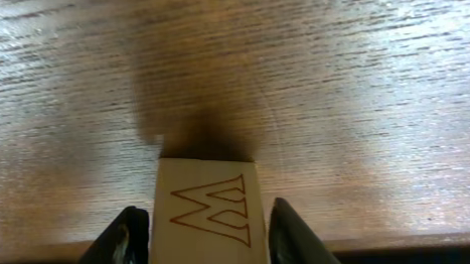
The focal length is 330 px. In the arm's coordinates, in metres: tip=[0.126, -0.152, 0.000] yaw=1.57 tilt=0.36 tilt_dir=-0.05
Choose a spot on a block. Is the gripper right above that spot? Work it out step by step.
Block: pixel (208, 253)
Spot straight below the gripper: (194, 177)
Error right in the image ≈ 0.004 m
Error up in the image ≈ 0.010 m (as if seen from straight overhead; perspective puts the point's pixel below the landing spot)
Image right, in the arm's axes = (cos(yaw), sin(yaw)) = (cos(1.57), sin(1.57)) = (0.001, 1.000)
Image up, in the arm's axes = (-sin(yaw), cos(yaw)) = (-1.000, 0.001)
Move = error right × image right + error up × image up = 0.004 × (0.001, 1.000) + 0.010 × (-1.000, 0.001) = (-0.010, 0.004) m
Target = tip + move = (0.126, -0.152) + (-0.010, 0.004) = (0.116, -0.148) m
Distance to move = √((-0.010)² + 0.004²) = 0.011 m
Lined up (within 0.02 m)? 0.011 < 0.02, so yes
